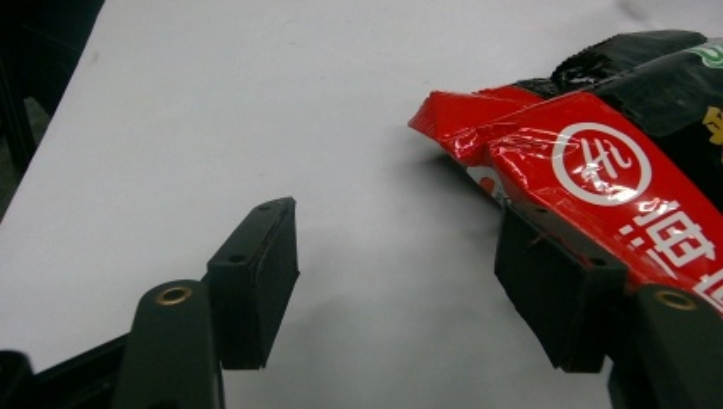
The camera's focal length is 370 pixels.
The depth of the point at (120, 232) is 13.6 cm.
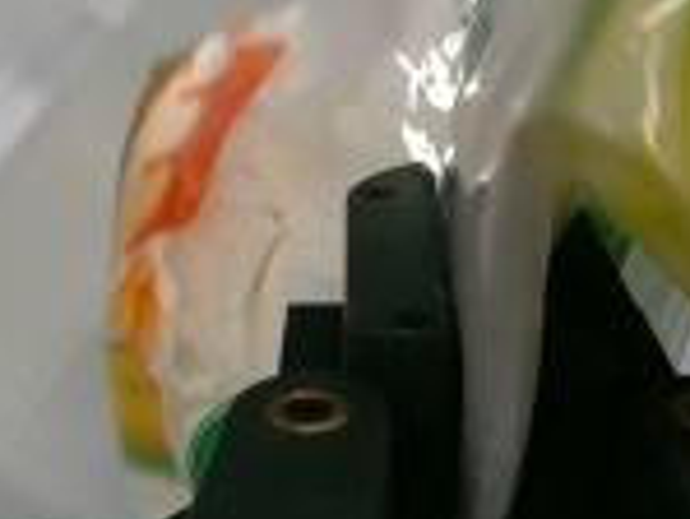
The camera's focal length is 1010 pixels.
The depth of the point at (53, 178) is 16.3 cm.
